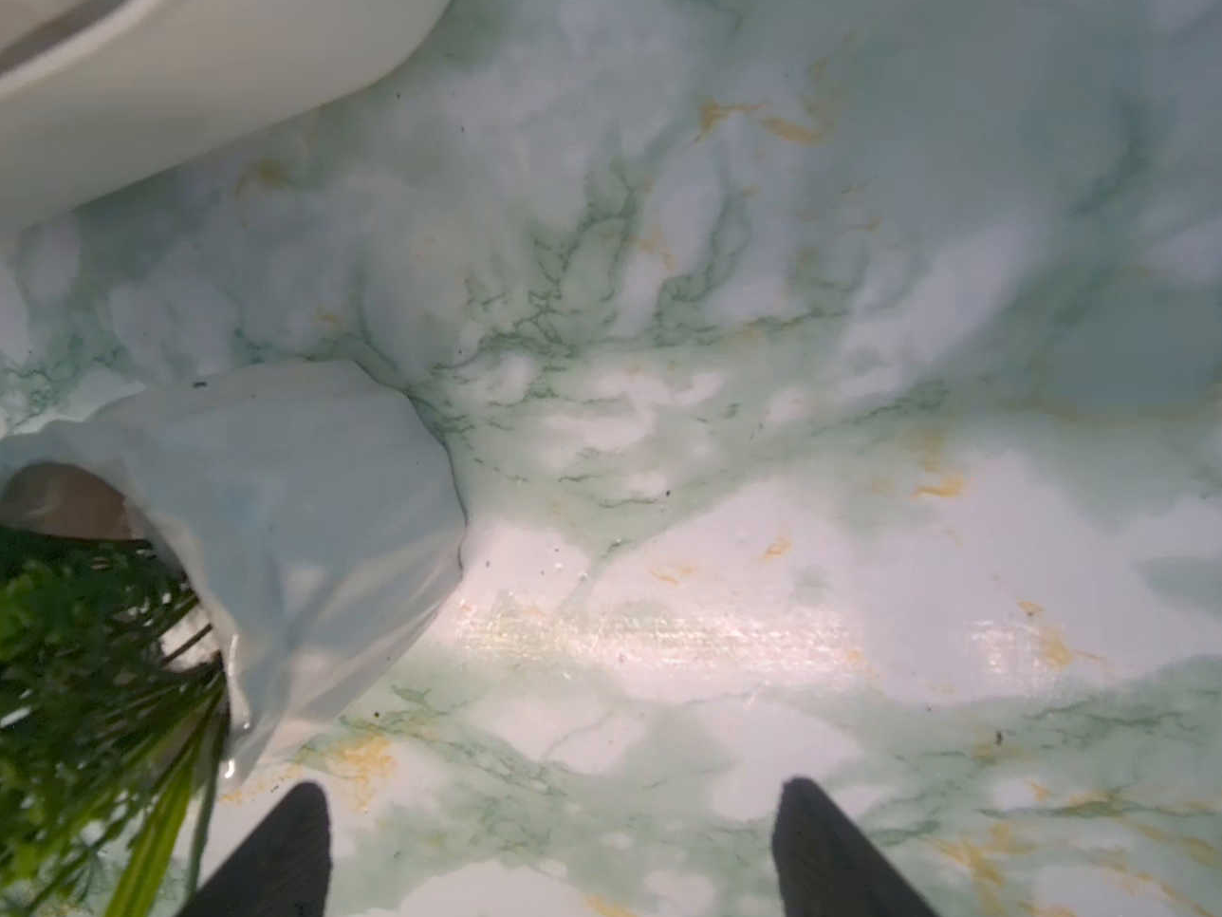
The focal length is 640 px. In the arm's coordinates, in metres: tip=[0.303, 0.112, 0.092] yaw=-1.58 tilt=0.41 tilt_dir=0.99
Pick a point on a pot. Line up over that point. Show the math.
Pot: pixel (299, 530)
Where the gripper would land: (642, 582)
Error right in the image ~ -0.065 m
Error up in the image ~ 0.024 m
Image right, in the arm's axes = (cos(yaw), sin(yaw)) = (cos(-1.58), sin(-1.58)) = (-0.009, -1.000)
Image up, in the arm's axes = (-sin(yaw), cos(yaw)) = (1.000, -0.009)
Move = error right * image right + error up * image up = -0.065 * (-0.009, -1.000) + 0.024 * (1.000, -0.009) = (0.025, 0.065) m
Goal = tip + move = (0.303, 0.112) + (0.025, 0.065) = (0.328, 0.177) m
Length of the move = sqrt(0.025**2 + 0.065**2) = 0.070 m
Lined up before the move (within 0.02 m)? 0.070 >= 0.02, so no
